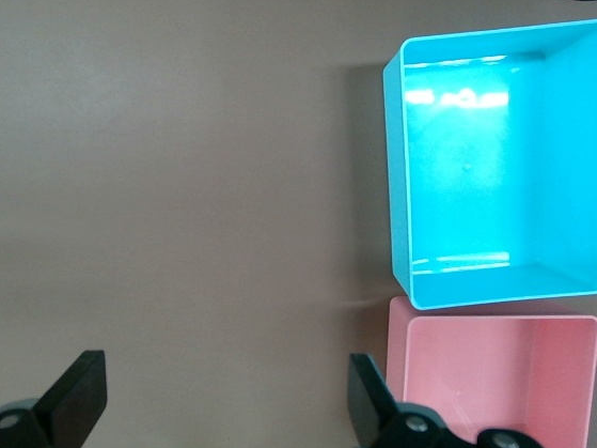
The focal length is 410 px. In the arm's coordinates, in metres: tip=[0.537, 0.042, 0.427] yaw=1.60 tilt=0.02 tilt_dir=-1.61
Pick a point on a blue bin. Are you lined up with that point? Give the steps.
Blue bin: at (395, 168)
Spot straight below the gripper: (252, 220)
Offset right in the image ≈ 0.185 m
Offset up in the image ≈ 0.071 m
Image right, in the arm's axes = (cos(yaw), sin(yaw)) = (cos(1.60), sin(1.60)) = (-0.029, 1.000)
Image up, in the arm's axes = (-sin(yaw), cos(yaw)) = (-1.000, -0.029)
Move = offset right · image right + offset up · image up = 0.185 · (-0.029, 1.000) + 0.071 · (-1.000, -0.029) = (-0.076, 0.183) m
Target = tip + move = (0.537, 0.042) + (-0.076, 0.183) = (0.461, 0.225) m
Distance to move = √((-0.076)² + 0.183²) = 0.198 m
Lined up (within 0.02 m)? 0.198 ≥ 0.02, so no
